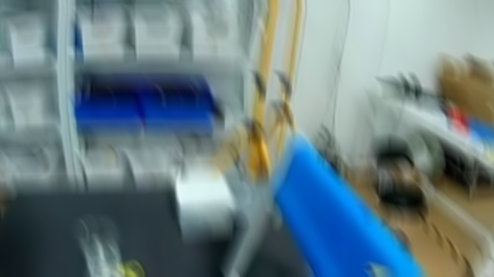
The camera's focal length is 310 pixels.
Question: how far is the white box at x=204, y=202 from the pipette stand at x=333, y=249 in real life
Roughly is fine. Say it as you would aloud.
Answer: Three hundred eighty-two millimetres

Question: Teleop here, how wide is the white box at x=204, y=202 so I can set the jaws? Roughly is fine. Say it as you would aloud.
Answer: One hundred eight millimetres

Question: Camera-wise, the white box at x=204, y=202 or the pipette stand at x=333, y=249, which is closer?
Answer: The pipette stand

